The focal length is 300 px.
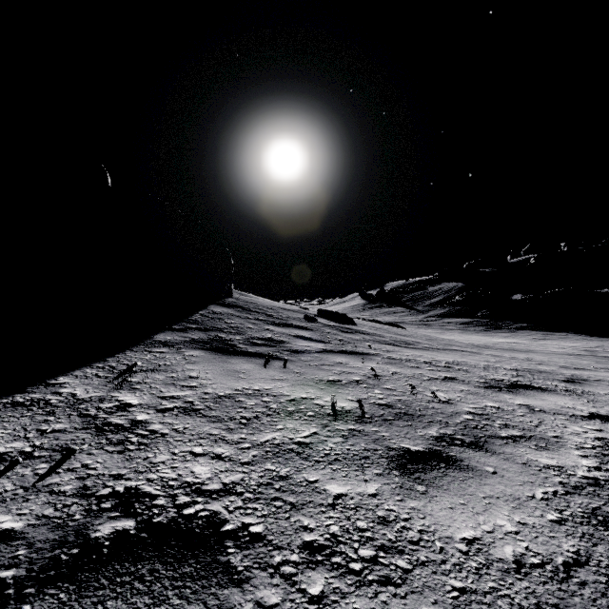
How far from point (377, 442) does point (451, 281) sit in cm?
5892

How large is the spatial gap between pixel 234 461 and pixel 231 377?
1.46 meters

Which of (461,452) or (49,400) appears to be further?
(49,400)

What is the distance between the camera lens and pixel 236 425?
191 cm

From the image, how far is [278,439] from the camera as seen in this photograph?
1775mm

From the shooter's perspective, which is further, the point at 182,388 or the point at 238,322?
the point at 238,322

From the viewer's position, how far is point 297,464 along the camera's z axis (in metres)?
1.52

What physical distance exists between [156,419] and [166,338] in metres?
2.61

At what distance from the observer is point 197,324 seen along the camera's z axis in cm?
530

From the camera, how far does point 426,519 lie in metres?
1.21

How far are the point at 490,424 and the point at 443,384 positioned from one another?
1033 millimetres

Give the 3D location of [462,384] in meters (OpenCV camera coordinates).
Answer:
(1.76, 0.89, 3.39)

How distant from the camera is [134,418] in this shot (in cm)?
189

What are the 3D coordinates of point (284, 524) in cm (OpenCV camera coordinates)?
(-8, 81, 112)

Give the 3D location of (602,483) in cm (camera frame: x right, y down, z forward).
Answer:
(153, 92, 157)

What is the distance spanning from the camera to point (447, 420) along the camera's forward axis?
2.30m

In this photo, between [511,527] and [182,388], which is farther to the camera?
[182,388]

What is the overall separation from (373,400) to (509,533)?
1.46 metres

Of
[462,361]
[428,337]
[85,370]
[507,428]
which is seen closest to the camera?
[507,428]

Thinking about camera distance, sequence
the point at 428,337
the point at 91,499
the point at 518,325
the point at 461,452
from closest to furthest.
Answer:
the point at 91,499, the point at 461,452, the point at 428,337, the point at 518,325

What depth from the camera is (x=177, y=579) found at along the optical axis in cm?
88

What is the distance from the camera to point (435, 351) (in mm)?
6465

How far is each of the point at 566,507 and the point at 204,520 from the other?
155 cm
